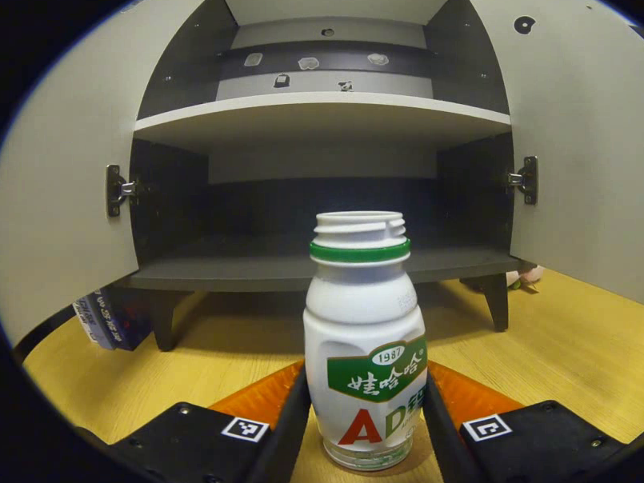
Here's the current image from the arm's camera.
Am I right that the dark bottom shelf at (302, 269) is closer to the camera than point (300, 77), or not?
Yes
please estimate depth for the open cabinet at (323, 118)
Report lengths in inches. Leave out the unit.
10.7
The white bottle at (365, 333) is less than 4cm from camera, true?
No
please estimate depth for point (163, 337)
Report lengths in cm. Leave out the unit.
27.7
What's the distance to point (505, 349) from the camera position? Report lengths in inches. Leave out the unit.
9.4
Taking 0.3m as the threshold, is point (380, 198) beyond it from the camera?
Yes
